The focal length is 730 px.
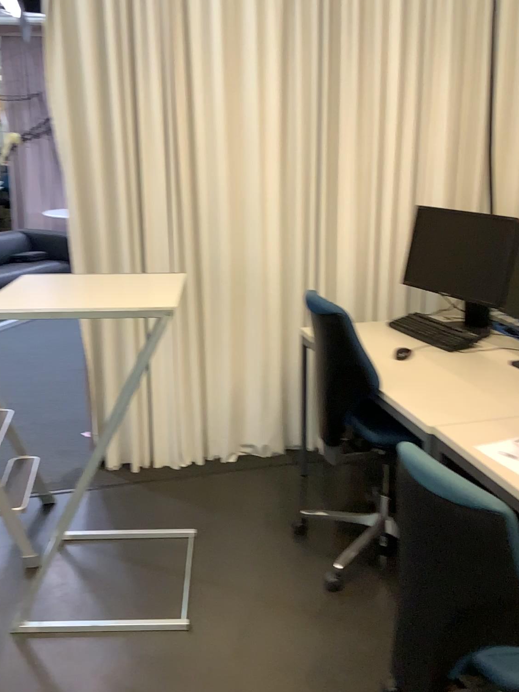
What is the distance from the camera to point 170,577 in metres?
2.68

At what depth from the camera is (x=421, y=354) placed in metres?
2.85

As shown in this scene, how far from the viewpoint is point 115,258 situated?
11.0 feet

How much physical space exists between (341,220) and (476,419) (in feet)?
4.87

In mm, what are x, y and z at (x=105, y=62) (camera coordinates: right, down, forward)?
(-648, -1191, 3022)

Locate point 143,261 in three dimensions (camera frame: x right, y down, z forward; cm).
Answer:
(-54, -39, 335)

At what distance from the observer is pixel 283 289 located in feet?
11.5

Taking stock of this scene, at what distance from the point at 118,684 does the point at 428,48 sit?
290cm

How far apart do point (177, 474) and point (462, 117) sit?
7.24 ft

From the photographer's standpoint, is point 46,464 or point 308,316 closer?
point 308,316

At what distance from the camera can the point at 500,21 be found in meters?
3.44

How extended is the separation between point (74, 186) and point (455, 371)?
1.82 meters

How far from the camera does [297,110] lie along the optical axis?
3.29 meters

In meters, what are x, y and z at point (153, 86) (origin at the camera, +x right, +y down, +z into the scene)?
(-0.46, -1.12, 3.10)

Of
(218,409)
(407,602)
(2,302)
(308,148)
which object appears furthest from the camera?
(218,409)

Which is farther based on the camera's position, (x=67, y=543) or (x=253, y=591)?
(x=67, y=543)

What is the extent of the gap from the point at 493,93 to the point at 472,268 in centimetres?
102

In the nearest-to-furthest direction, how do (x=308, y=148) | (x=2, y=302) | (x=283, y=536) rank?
1. (x=2, y=302)
2. (x=283, y=536)
3. (x=308, y=148)

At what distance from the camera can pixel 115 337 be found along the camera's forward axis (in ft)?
11.4

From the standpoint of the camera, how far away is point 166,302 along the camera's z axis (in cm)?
225

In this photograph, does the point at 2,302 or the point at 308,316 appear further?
the point at 308,316

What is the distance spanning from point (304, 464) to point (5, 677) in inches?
66.7

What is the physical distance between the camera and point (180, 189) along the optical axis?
3.28m
